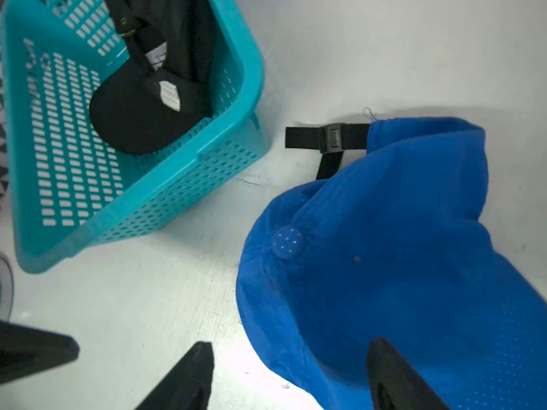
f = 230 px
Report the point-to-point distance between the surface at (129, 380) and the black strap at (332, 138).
35.2 centimeters
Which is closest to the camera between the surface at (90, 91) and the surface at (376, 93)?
the surface at (376, 93)
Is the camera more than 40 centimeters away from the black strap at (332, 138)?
no
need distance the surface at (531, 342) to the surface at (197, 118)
34.6 centimeters
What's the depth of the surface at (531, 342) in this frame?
15.9 centimeters
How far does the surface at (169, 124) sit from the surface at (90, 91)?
14.7 centimeters
